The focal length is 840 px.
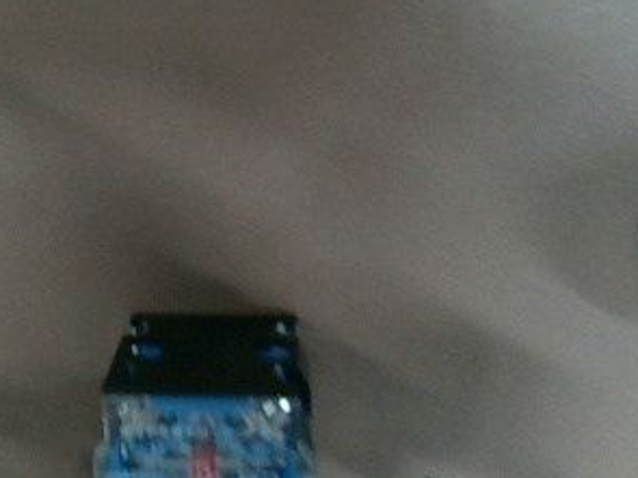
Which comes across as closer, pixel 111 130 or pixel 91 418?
pixel 111 130

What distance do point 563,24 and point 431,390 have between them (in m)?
0.072

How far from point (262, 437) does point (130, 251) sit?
4.2cm

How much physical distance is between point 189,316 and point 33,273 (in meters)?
0.030

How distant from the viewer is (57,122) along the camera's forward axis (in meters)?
0.142

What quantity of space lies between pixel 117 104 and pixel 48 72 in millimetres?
13

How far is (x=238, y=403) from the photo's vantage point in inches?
5.36

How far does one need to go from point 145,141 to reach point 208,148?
1.1cm

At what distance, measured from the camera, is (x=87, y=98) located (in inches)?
5.52

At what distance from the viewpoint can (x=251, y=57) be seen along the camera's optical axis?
0.455ft

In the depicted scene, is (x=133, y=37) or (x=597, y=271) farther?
(x=597, y=271)

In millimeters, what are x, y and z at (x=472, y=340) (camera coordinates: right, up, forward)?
(28, -19, 162)

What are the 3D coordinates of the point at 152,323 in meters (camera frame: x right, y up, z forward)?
(-0.031, -0.016, 0.154)

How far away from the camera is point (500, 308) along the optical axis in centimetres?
15.9

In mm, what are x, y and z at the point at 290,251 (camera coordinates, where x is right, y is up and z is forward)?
(-5, -2, 153)

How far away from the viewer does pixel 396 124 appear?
0.473 ft

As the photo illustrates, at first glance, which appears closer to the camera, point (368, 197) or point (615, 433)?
point (368, 197)

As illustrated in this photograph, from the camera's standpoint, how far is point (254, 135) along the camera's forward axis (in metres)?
0.144

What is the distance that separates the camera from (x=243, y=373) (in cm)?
14.2

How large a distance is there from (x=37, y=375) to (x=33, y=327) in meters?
0.011

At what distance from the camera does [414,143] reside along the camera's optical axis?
0.478 feet
